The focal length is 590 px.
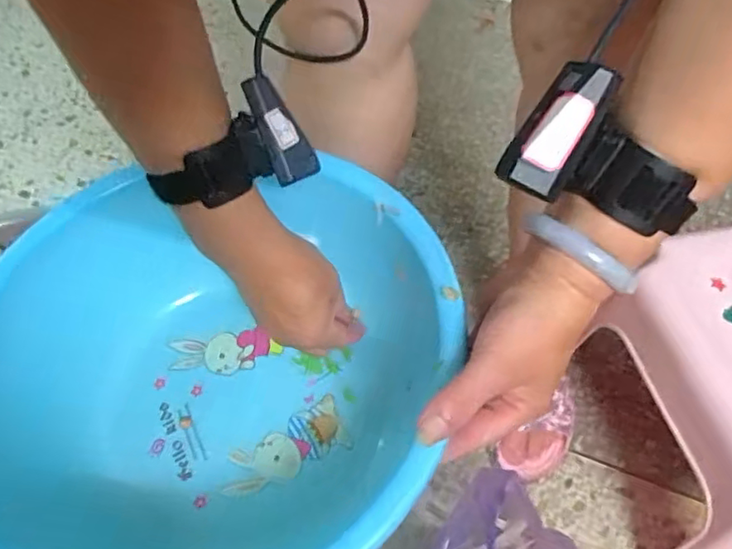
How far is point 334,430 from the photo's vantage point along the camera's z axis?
1.522ft

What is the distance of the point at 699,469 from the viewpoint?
22.21 inches

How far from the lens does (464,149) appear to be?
110.8 centimetres

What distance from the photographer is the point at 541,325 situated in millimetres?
320

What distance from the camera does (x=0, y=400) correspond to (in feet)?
1.309

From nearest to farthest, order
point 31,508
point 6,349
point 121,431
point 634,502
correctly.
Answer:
point 31,508 → point 6,349 → point 121,431 → point 634,502

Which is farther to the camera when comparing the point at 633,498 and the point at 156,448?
the point at 633,498

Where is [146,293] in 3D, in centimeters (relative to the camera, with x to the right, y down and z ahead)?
(-19.1, 1.8, 50.5)

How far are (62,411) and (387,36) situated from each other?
0.402m

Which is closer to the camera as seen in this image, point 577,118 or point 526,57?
point 577,118

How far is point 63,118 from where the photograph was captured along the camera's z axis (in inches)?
44.17

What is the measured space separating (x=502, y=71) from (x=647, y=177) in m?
1.034

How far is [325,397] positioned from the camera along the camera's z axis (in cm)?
48.1

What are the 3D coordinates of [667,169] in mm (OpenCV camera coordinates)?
(148, -51, 297)

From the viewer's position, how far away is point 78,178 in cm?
101.7

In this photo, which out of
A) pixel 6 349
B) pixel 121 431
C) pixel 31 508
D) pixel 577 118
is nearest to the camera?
pixel 577 118

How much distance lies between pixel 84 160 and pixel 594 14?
92.1 centimetres

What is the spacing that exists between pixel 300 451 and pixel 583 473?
1.434 ft

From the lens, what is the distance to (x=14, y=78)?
119.6 cm

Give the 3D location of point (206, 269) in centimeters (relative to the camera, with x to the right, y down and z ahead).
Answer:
(-14.5, -0.3, 53.2)

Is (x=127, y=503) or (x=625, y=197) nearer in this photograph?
(x=625, y=197)

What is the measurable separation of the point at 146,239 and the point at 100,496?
20.9 cm

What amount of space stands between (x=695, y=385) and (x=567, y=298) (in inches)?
14.37
